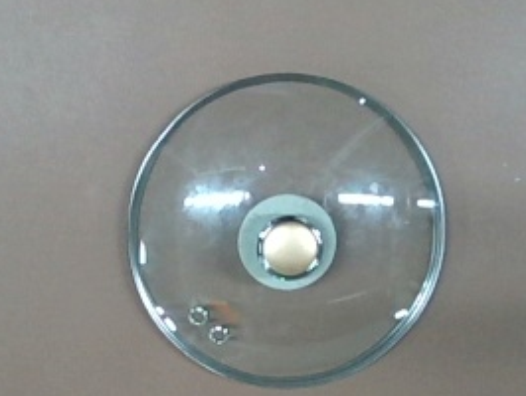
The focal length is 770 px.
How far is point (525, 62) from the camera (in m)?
0.566
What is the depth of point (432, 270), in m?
0.584
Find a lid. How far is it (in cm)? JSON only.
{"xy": [285, 230], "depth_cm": 52.1}
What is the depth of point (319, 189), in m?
0.581
